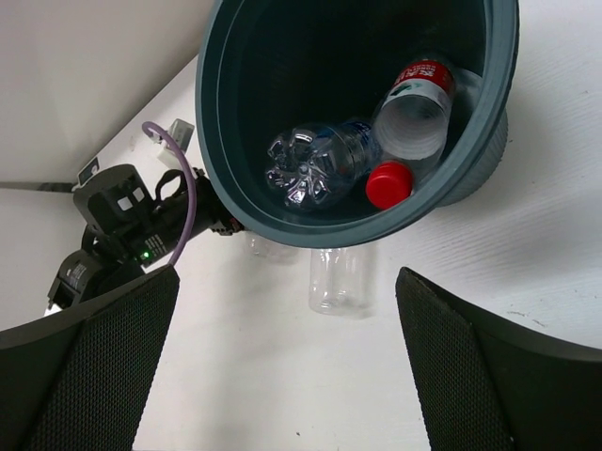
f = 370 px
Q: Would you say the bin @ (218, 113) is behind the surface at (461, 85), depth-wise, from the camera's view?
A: no
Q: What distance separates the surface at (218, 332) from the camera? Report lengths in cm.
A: 66.1 cm
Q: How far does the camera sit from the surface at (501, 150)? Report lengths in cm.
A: 37.1 cm
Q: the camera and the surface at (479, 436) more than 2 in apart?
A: yes
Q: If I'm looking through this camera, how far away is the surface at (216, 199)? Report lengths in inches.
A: 18.2 in
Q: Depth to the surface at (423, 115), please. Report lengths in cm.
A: 31.5 cm
